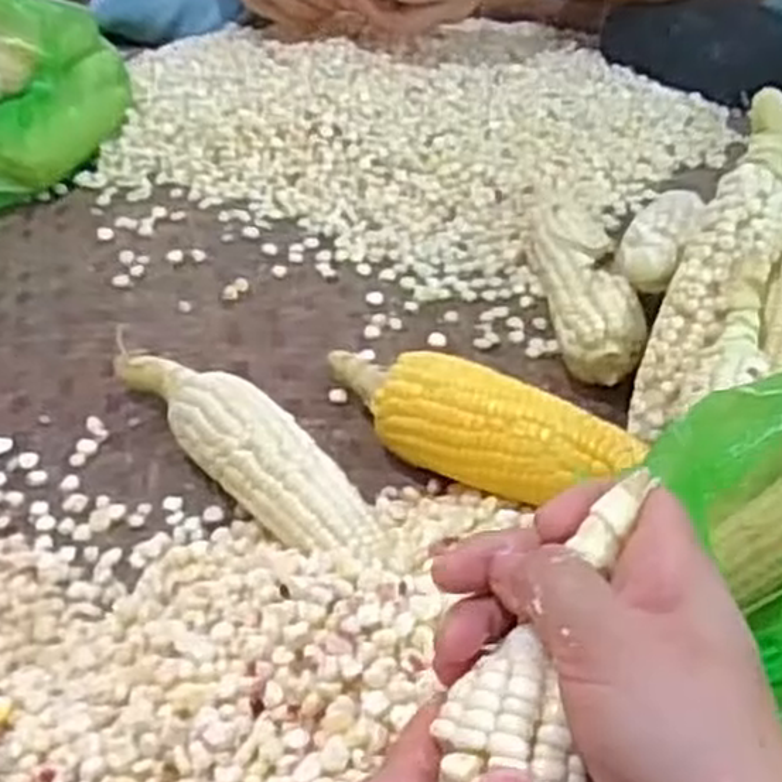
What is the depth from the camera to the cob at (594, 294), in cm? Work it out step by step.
Opposite edges: (545, 201), (612, 386)
Real span across the view ≈ 12.0 cm
Span in pixels = √((612 - 545)² + (386 - 201)²) = 197 px
Focal length ≈ 1070 px
Distance from the camera = focal length · real span / span in pixels = 1070 · 12.0 / 197 = 65.2 cm
